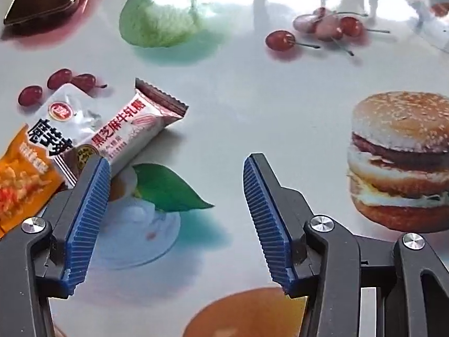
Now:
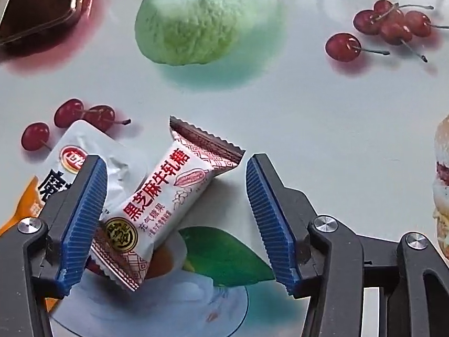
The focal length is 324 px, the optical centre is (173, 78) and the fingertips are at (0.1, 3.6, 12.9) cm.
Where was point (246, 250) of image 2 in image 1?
[183, 183]
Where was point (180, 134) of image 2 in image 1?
[142, 92]
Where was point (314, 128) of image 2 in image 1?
[248, 98]
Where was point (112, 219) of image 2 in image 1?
[81, 145]
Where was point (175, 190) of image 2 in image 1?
[131, 127]
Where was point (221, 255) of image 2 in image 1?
[163, 186]
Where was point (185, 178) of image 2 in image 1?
[140, 119]
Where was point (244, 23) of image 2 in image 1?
[204, 20]
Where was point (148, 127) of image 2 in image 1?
[119, 90]
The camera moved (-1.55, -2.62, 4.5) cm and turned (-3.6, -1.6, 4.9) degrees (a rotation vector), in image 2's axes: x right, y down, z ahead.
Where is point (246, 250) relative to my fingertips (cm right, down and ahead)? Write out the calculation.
Same point in image 1: (183, 183)
Lens distortion: too large to triangulate
Depth ≈ 11.3 cm
Right of the camera ≈ 2.9 cm
Down from the camera ≈ 6.8 cm
From the fingertips = (right, down, depth) − fingertips = (2.9, 6.8, 11.3) − (0.1, 3.6, 12.9) = (2.8, 3.2, -1.6) cm
Between the fingers? no
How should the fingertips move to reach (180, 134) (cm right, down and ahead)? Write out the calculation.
Same point in image 1: (142, 92)
Lens distortion: small
Without the rotation = (142, 92) rotated by (3.6, 1.6, -4.9) degrees = (152, 74)
Disparity in y = 74 − 134 = -60 px
Pixels from centre = 74 − 78 = -4 px
Depth = (focal length × move down − pixels from centre × move ahead) ÷ disparity = (324 × (-2.62) − (-4) × 4.5) ÷ (-60) = (-848.88 − (-18)) ÷ (-60) = -830.88 ÷ (-60) = 13.8 cm
Right of the camera = (x − centre x) × depth ÷ focal length = (180 − 173) × 13.8 ÷ 324 = 0.3 cm
Down from the camera = (y − centre y) × depth ÷ focal length = (134 − 78) × 13.8 ÷ 324 = 2.4 cm
From the fingertips = (right, down, depth) − fingertips = (0.3, 2.4, 13.8) − (0.1, 3.6, 12.9) = (0.2, -1.2, 0.9) cm
Between the fingers? maybe
